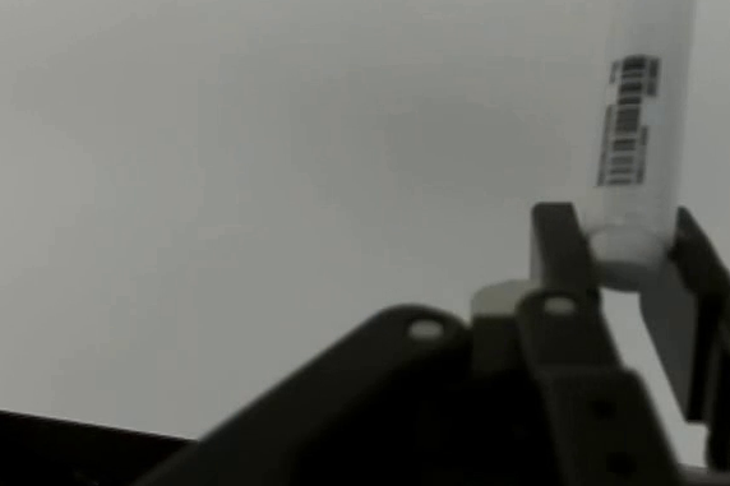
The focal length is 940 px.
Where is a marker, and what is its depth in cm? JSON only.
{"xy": [627, 204], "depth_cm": 15.8}
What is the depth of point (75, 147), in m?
0.383
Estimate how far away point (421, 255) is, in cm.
39.7
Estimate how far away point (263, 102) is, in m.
0.372
